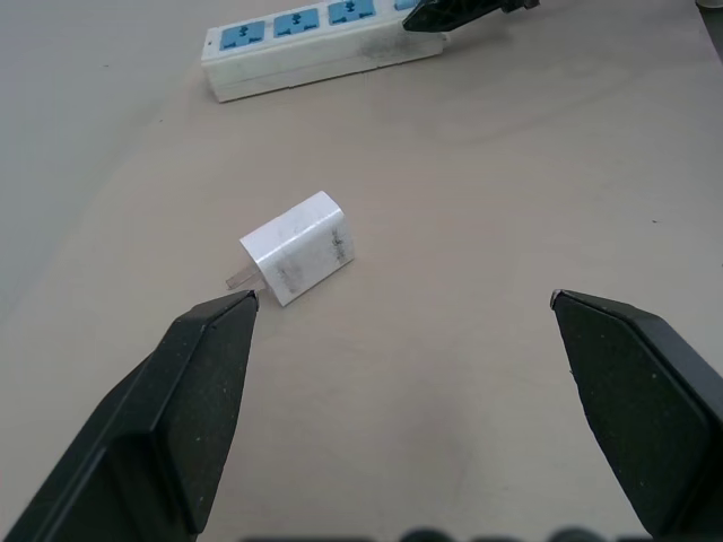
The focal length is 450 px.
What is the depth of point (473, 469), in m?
0.152
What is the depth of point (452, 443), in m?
0.157
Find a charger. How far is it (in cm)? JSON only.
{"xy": [296, 247], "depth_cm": 20.6}
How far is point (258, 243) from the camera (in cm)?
20.2
